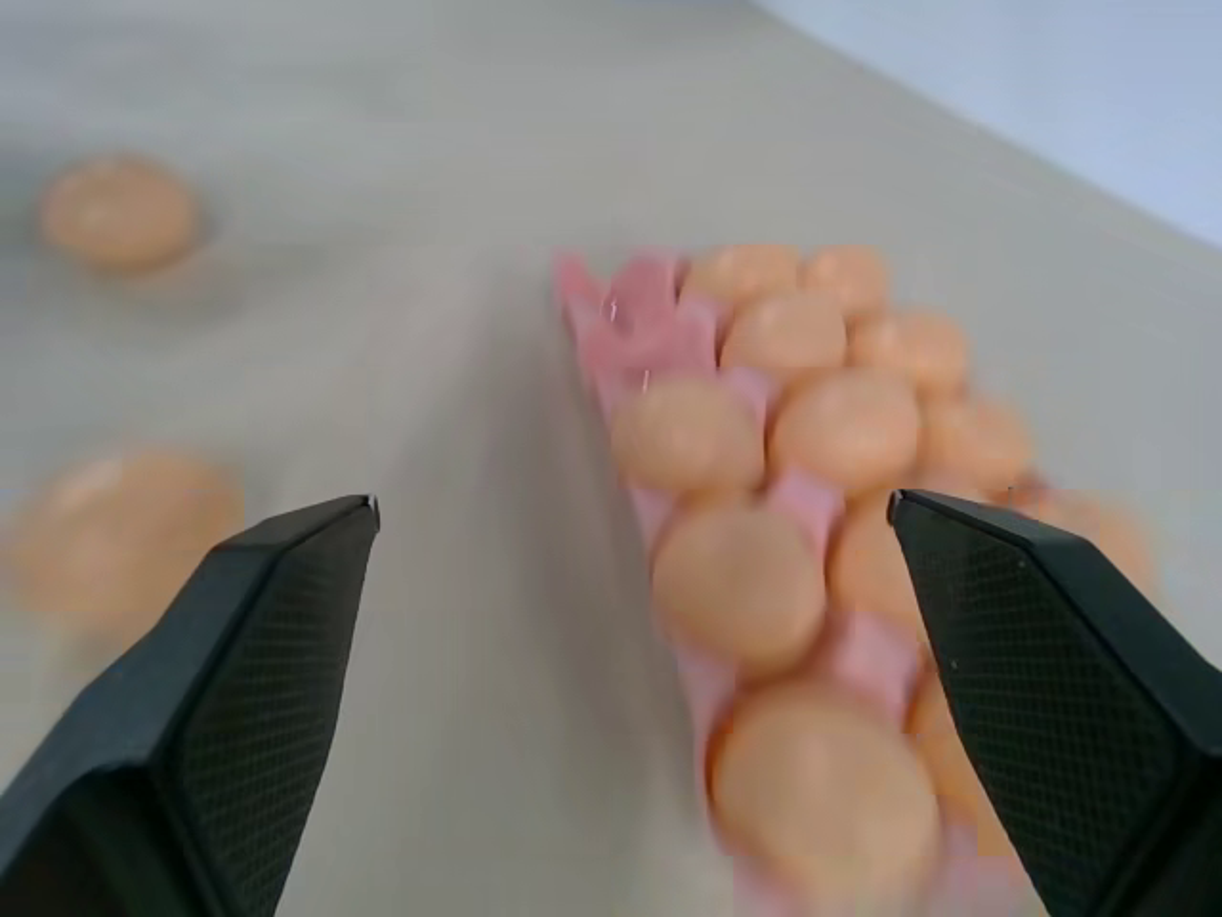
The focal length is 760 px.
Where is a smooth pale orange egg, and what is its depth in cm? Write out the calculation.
Pixel: (791, 335)
Endpoints: (726, 337), (846, 337)
Size in the image = 846 - 726 = 120 px
Physical size ≈ 4.0 cm
Depth = focal length * physical size / size in the image = 760 * 4.0 / 120 = 25.3 cm
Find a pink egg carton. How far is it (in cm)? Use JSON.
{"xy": [634, 333], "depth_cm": 26.6}
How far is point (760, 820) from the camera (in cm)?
14.2
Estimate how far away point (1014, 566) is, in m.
0.074
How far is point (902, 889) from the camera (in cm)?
13.6
